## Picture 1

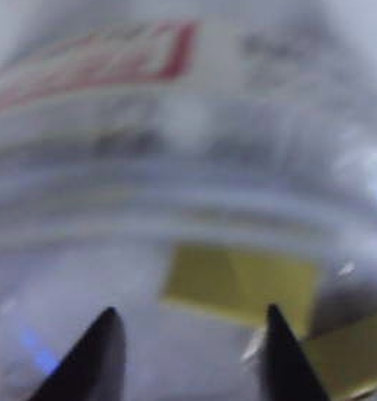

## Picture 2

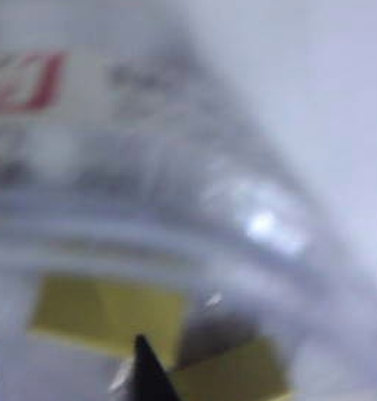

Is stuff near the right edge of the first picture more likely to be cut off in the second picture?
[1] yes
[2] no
[2]
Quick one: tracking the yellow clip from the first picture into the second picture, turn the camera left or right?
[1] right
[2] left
[2]
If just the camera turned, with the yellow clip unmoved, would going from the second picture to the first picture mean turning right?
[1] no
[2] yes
[1]
